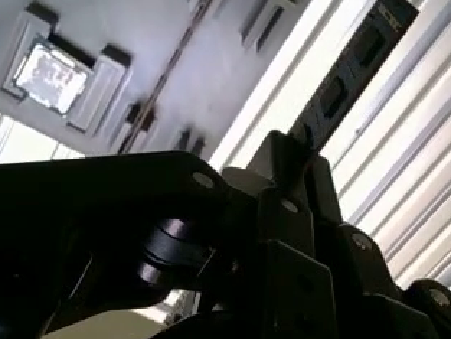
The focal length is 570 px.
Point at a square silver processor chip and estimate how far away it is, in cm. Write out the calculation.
Location: (54, 78)
Edge pixels: (24, 60), (79, 95)
Apparent size = √((79 - 24)² + (95 - 60)²) = 65 px
Physical size ≈ 3.6 cm
Depth = focal length · physical size / apparent size = 570 · 3.6 / 65 = 31.6 cm
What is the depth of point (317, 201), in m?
0.132
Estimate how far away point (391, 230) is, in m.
0.409
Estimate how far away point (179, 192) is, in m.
0.103
